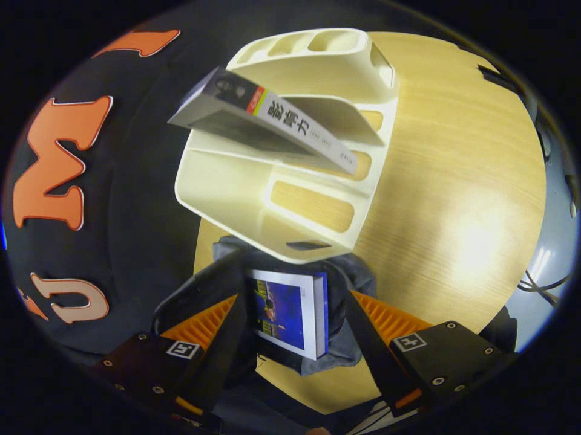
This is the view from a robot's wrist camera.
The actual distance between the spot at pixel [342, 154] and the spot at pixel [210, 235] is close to 18.9 in.
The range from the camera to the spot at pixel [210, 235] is 22.0 in.
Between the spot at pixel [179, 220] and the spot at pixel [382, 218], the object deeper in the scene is the spot at pixel [179, 220].
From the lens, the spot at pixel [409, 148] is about 8.5 in away.
